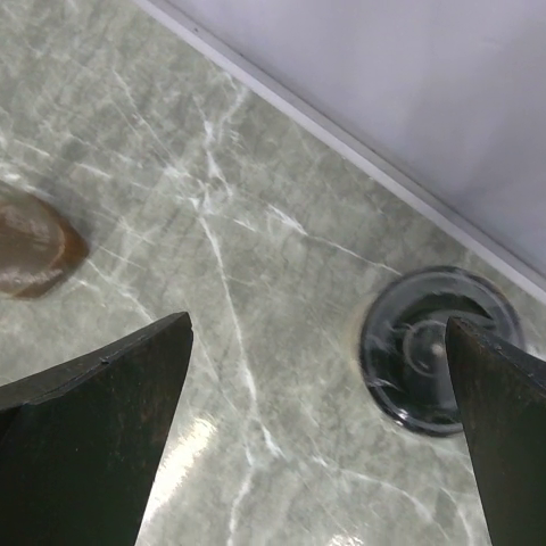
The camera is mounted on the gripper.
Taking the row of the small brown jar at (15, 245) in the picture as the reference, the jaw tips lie below it.
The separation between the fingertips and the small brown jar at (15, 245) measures 209 mm.
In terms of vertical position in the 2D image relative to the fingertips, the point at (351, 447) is further down.
